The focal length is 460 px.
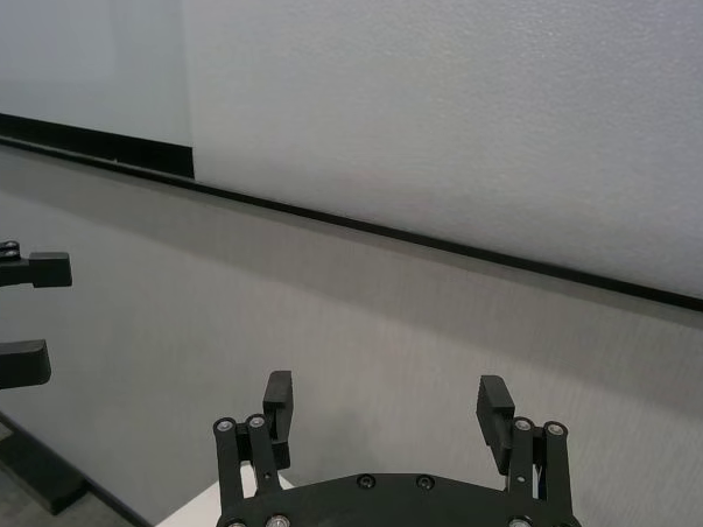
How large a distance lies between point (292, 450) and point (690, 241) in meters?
0.670

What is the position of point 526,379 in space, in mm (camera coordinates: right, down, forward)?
(196, 130, 512)

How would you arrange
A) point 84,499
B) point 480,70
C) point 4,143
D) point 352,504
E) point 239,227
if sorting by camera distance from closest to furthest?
point 352,504 → point 480,70 → point 239,227 → point 4,143 → point 84,499

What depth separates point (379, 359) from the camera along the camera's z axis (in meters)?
0.625

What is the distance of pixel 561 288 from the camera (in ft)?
1.509

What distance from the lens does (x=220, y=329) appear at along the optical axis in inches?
31.21

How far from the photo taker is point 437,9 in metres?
0.426

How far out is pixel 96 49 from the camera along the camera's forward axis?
2.346ft

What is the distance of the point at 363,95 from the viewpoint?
19.52 inches

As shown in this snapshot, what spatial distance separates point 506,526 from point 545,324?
0.419m

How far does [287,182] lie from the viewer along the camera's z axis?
59.0 centimetres

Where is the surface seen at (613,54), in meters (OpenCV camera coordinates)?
(0.209, -0.167, 0.362)

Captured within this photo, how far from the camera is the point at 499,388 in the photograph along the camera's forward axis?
167mm

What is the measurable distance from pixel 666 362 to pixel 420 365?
267 mm

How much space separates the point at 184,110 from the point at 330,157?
25.4 centimetres

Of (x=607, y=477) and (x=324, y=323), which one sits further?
(x=324, y=323)

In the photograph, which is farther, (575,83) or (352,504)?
(575,83)

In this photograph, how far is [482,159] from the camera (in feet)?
1.469

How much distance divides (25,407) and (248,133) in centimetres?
145.8

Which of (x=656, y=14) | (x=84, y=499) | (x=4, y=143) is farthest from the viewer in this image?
(x=84, y=499)

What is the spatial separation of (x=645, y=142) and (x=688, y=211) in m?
0.066

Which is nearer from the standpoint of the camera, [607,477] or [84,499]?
[607,477]

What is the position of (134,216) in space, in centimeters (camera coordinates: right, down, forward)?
(-38.6, -8.4, 82.0)
